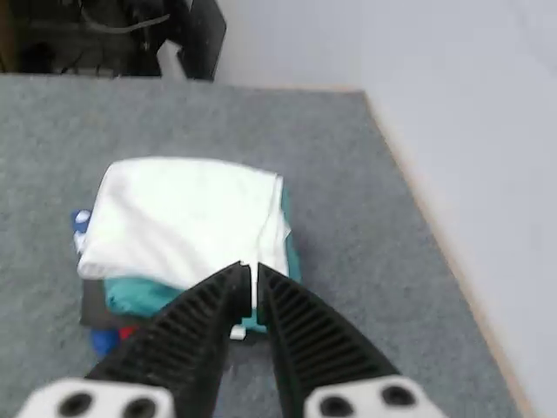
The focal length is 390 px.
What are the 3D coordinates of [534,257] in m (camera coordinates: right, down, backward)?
(0.269, 0.055, -0.409)

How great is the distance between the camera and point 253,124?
1.629 ft

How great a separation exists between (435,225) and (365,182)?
105mm

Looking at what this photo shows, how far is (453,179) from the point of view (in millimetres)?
489

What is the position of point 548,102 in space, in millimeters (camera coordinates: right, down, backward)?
(262, -97, -377)

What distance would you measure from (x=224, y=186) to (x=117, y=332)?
0.489ft

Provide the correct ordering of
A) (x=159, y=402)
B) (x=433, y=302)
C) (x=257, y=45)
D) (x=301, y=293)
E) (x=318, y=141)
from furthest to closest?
(x=257, y=45) → (x=318, y=141) → (x=433, y=302) → (x=301, y=293) → (x=159, y=402)

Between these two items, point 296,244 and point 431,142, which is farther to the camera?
point 431,142

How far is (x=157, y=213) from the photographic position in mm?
332

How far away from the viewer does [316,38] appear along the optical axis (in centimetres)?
69.6

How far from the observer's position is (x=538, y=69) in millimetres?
382

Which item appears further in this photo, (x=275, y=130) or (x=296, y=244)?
(x=275, y=130)

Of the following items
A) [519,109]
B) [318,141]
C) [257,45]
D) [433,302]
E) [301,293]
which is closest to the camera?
[301,293]

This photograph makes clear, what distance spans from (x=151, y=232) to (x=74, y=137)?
0.172m

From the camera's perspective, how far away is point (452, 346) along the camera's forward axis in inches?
17.53

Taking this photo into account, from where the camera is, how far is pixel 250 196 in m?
0.359

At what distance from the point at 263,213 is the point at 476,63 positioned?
0.300 meters

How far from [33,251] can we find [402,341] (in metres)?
0.377

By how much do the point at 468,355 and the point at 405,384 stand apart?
1.441 ft

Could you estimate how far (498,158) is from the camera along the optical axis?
17.02 inches

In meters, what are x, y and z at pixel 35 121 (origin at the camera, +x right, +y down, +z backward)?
(-0.246, -0.085, -0.410)

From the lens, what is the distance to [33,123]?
408 millimetres

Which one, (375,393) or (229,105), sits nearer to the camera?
(375,393)
